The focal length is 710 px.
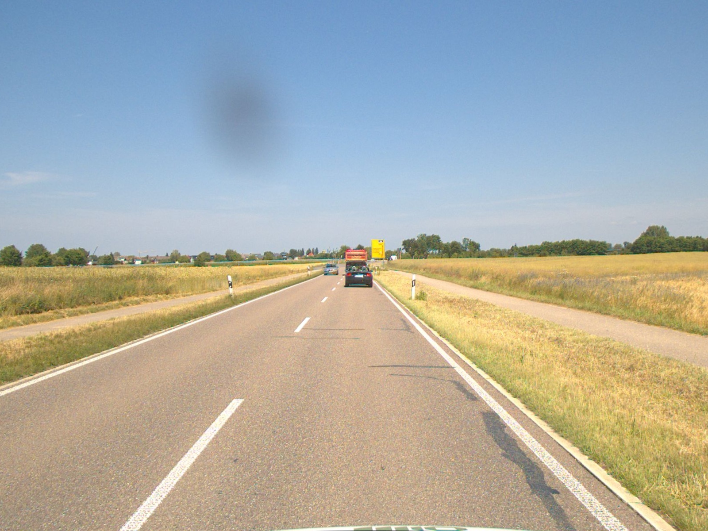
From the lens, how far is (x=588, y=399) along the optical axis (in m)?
7.37

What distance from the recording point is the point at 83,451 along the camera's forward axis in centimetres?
586

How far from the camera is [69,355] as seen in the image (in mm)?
11435

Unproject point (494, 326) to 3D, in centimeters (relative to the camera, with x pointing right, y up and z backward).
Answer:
(339, -140, -1706)

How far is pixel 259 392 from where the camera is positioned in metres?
8.45

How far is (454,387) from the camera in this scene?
893 centimetres

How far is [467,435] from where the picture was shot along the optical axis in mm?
6355

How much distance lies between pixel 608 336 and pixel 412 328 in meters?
4.48

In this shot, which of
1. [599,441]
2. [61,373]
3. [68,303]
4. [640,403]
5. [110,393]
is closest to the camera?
[599,441]

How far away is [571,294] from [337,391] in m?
23.2

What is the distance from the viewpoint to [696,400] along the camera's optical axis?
27.1 feet

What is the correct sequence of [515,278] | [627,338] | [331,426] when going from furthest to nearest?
[515,278]
[627,338]
[331,426]

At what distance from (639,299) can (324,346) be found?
14.3 metres

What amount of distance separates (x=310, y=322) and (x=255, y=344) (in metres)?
5.12

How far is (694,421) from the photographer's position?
714 cm

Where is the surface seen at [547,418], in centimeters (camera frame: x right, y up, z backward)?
(193, -146, -707)

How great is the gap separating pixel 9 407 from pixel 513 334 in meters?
10.3

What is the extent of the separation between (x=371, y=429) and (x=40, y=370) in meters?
5.75

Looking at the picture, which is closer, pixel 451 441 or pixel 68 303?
pixel 451 441

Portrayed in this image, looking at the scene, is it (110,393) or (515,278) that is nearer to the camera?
(110,393)

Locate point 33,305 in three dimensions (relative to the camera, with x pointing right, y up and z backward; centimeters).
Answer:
(-1094, -131, -2468)

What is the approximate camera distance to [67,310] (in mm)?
25560

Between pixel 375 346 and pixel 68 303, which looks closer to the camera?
pixel 375 346
